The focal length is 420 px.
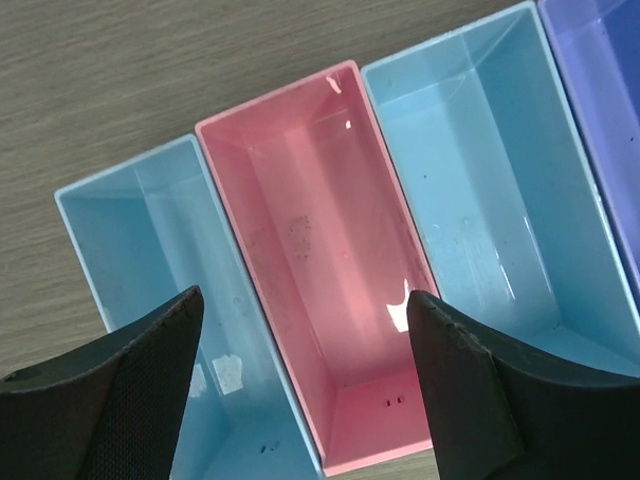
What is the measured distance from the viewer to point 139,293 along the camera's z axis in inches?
8.77

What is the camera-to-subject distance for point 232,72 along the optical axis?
24.8cm

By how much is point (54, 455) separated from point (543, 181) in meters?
0.219

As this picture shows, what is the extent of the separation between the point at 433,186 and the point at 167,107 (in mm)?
166

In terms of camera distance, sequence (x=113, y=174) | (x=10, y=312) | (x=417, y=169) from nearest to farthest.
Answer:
(x=113, y=174) → (x=417, y=169) → (x=10, y=312)

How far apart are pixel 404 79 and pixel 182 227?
0.510ft

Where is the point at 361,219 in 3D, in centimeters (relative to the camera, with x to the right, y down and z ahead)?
(2.4, -1.2, 24.6)

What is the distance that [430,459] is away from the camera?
257mm

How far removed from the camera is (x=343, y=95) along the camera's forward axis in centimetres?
21.2

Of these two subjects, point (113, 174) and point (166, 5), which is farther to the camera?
point (166, 5)

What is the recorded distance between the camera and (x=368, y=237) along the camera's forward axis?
0.246m

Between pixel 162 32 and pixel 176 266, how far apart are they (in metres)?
0.143

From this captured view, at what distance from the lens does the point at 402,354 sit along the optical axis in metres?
0.250

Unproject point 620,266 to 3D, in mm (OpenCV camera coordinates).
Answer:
(123, 11, 169)

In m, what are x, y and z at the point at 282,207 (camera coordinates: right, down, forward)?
(-0.022, -0.019, 0.249)

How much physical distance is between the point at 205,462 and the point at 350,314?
0.379 ft

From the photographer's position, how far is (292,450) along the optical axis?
21.5 cm

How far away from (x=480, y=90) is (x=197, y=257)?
0.194 metres

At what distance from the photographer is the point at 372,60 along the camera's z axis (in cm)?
24.2

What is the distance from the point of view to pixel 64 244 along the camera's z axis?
265 millimetres

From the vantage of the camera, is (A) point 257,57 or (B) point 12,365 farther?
(B) point 12,365

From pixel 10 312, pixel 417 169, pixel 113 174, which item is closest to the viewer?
pixel 113 174

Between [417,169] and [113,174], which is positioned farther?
[417,169]
